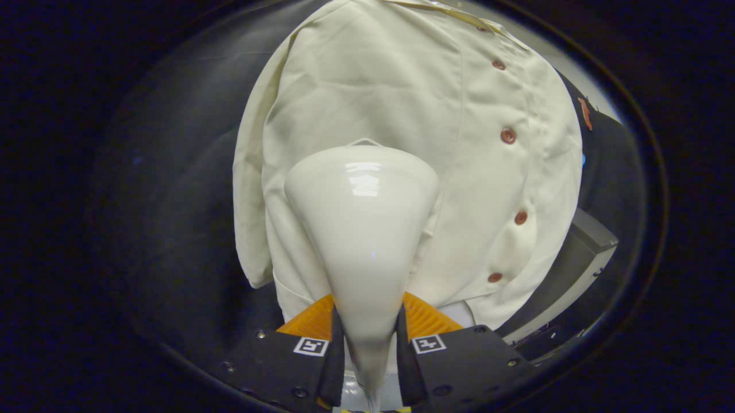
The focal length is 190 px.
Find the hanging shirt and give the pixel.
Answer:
(401,97)

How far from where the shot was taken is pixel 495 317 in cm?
14.6

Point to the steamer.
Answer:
(363, 229)

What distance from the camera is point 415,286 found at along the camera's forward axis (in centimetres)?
14.2

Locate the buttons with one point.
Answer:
(508, 136)
